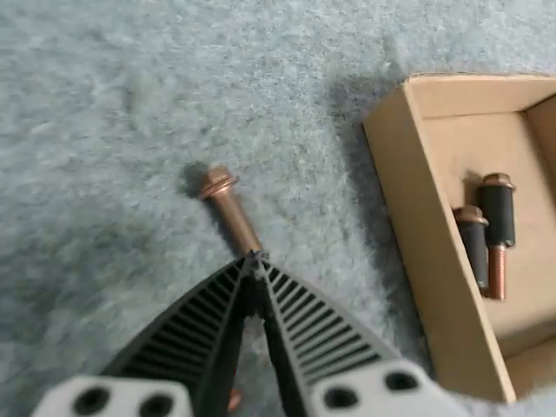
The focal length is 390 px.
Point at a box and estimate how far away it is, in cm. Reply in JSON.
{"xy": [445, 130], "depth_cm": 24.4}
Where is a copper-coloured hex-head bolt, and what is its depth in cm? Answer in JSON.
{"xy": [219, 182], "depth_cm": 16.7}
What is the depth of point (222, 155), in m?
0.187
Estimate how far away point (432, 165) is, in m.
0.180
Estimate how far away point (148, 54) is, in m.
0.188
